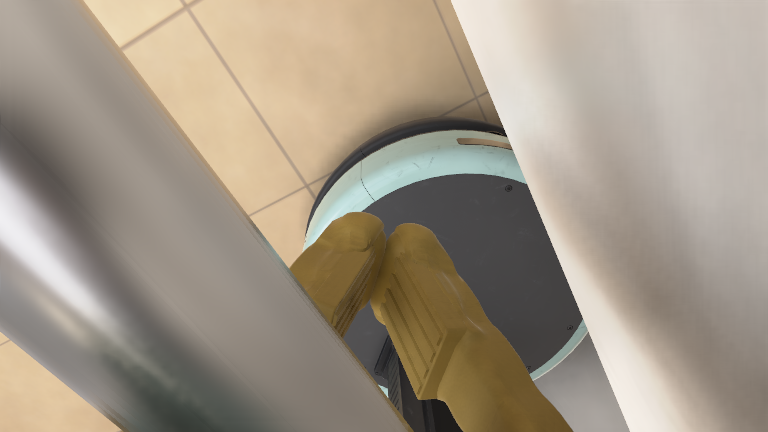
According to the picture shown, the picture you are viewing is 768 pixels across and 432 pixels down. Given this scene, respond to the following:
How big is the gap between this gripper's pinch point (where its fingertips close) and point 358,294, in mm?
23

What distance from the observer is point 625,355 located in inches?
5.81

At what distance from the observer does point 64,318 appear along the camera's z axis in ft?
0.111

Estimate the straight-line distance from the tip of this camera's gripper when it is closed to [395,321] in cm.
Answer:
2.2

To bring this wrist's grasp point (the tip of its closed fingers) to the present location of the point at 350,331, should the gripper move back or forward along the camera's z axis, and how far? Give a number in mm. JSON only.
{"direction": "forward", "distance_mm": 497}

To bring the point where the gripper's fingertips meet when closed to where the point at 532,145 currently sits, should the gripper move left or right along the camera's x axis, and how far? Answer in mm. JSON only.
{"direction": "right", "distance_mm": 44}

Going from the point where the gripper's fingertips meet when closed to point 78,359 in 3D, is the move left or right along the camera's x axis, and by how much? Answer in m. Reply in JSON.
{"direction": "left", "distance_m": 0.022}

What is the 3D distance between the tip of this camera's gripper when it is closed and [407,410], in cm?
44.2

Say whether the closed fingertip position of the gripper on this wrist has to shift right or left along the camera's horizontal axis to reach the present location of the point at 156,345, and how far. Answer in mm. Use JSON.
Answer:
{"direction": "left", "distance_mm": 16}

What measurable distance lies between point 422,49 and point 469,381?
624 millimetres

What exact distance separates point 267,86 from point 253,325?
67.9cm

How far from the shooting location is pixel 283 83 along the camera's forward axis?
26.37 inches

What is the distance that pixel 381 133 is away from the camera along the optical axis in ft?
2.186

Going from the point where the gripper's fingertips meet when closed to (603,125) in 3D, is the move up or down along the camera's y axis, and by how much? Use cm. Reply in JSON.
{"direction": "up", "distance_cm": 2.6}

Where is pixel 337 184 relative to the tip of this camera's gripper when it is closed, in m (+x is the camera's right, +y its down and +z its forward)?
(-0.059, -0.054, 0.463)

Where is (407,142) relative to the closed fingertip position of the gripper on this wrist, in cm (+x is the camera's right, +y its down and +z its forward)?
(3.1, -10.4, 43.8)

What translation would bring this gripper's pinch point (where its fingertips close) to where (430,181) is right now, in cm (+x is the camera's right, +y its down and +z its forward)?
(5.6, -5.3, 39.7)

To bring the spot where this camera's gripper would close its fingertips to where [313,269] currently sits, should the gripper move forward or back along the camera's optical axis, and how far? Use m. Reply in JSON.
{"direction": "back", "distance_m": 0.031}

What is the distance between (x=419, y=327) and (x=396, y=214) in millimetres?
446

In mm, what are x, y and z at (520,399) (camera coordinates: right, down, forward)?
(26, 35, 86)
